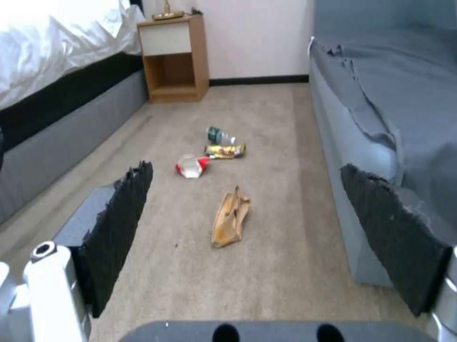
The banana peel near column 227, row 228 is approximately 89 millimeters in width.
